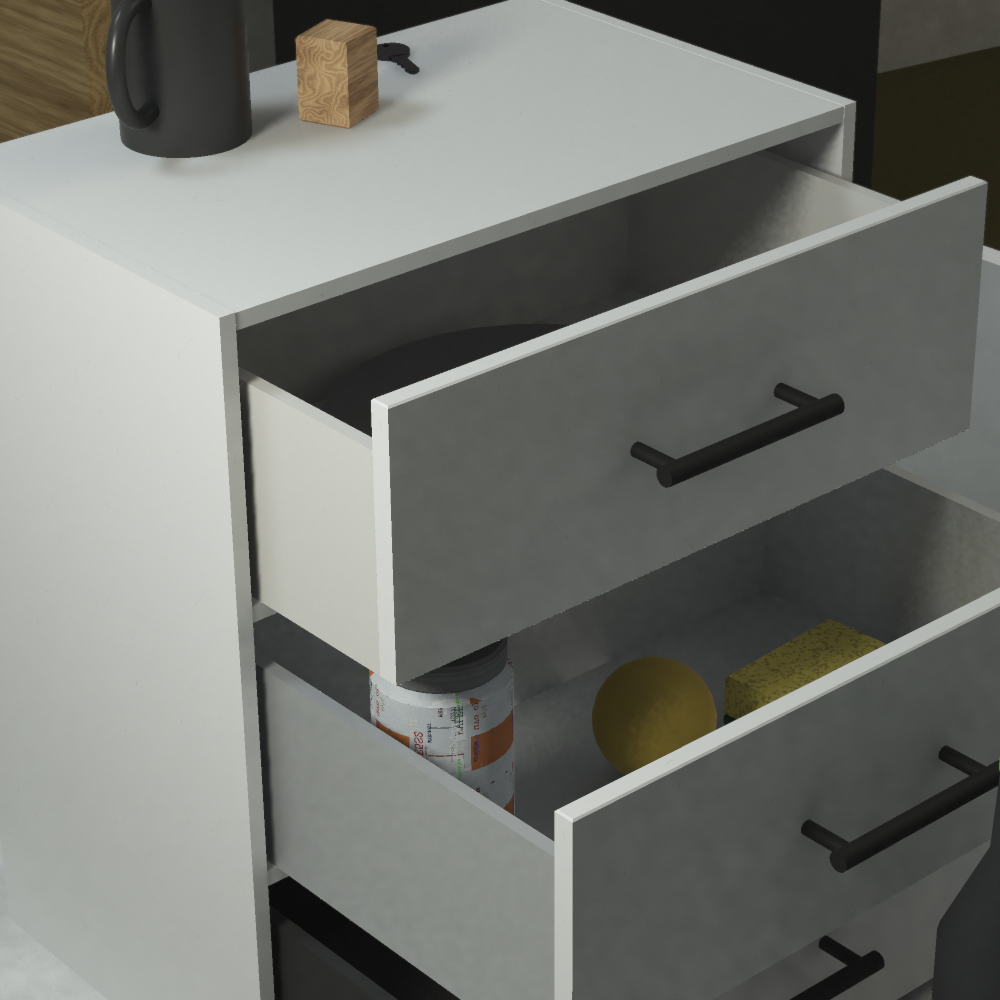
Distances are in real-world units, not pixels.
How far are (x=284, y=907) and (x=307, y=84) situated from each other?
0.472 meters

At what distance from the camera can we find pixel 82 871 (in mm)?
1628

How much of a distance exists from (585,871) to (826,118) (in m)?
0.488

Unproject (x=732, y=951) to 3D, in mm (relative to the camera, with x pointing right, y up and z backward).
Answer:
(111, -216, -1377)

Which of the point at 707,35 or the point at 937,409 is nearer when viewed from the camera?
the point at 937,409

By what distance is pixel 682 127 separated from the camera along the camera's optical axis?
1543mm

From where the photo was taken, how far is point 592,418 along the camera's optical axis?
136.1 cm

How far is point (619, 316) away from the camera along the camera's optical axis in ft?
4.439

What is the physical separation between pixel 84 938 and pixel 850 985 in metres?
0.443

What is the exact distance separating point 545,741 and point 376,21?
2.755m

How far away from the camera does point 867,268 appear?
1459 mm

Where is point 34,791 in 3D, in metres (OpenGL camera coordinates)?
(-0.266, -0.166, -1.643)

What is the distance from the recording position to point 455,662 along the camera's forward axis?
1.385 meters

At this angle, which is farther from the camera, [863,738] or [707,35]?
[707,35]

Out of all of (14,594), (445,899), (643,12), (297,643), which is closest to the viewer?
(445,899)

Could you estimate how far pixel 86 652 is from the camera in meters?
1.538

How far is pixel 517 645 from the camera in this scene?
1598mm
